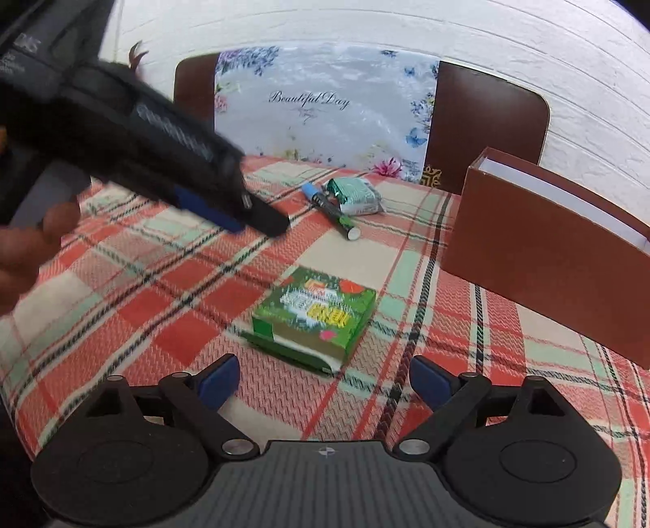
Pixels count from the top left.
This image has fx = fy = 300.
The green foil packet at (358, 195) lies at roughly 346 mm from the camera.
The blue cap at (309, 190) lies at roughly 375 mm from the camera.
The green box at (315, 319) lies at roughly 141 mm from the camera.
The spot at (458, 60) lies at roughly 386 mm from the camera.
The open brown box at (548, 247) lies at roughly 202 mm from the camera.
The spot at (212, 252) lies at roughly 255 mm from the camera.
